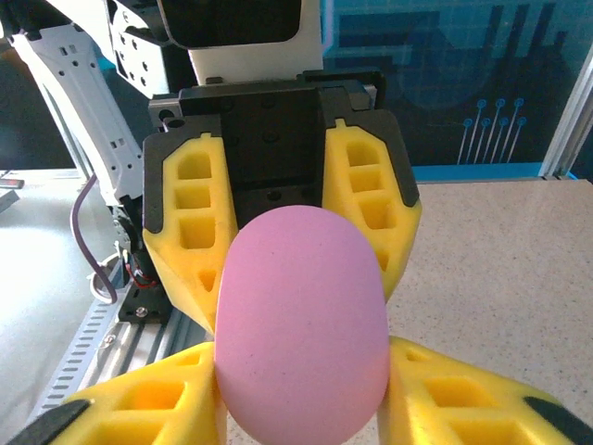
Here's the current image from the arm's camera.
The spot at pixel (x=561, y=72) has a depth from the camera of 69.2 cm.
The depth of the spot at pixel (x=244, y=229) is 9.6 cm.
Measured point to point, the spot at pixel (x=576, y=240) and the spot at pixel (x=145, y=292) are 67.6 cm apart.
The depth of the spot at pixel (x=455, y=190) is 71.3 cm.
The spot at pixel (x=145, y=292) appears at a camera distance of 50.6 cm.
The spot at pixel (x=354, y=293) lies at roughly 8.6 cm from the camera.
